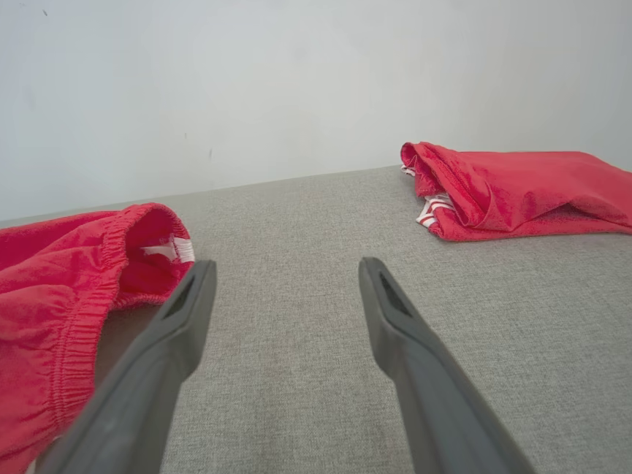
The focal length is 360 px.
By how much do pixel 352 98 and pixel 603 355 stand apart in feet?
1.65

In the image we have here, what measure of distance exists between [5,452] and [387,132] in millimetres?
610

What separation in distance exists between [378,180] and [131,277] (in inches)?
11.19

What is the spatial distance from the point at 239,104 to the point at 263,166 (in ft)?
0.35

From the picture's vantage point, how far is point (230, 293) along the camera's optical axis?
10.14 inches

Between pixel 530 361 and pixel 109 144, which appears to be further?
pixel 109 144

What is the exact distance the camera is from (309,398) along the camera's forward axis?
0.19 metres

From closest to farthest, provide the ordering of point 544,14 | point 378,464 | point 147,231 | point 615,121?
point 378,464 → point 147,231 → point 544,14 → point 615,121

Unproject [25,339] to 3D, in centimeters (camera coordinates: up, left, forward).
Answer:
(-5.1, 14.4, 16.6)

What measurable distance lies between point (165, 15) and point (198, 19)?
48 mm

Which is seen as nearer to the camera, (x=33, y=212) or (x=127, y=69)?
(x=127, y=69)

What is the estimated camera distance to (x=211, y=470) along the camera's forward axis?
159 mm

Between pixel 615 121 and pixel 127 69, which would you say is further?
pixel 615 121

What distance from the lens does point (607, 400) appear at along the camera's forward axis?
6.81 inches

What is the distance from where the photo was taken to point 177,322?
0.276 ft

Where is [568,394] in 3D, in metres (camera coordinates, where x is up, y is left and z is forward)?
(-0.078, -0.126, 0.178)

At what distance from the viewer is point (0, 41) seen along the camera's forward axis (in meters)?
0.53

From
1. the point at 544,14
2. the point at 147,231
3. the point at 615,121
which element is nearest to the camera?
the point at 147,231

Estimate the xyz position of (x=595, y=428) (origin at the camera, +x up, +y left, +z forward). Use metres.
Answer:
(-0.089, -0.130, 0.163)

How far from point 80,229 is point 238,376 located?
0.14 metres

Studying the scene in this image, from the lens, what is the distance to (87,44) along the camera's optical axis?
53.7 cm

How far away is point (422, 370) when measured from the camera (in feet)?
0.25

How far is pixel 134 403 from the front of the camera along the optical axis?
0.208ft
